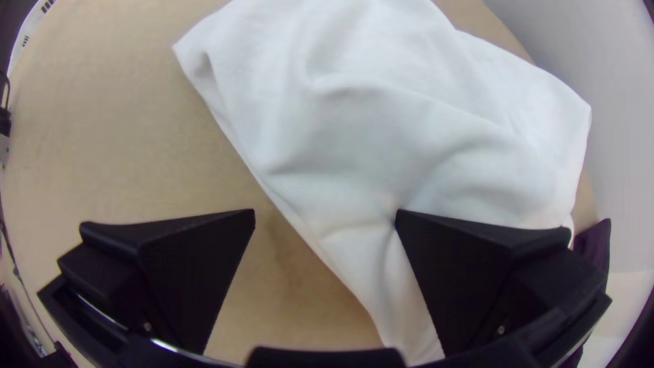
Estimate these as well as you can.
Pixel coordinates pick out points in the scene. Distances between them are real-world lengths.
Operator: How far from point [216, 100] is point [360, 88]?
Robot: 3 in
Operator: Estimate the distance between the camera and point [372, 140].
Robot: 4 in
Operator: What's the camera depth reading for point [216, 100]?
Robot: 5 in
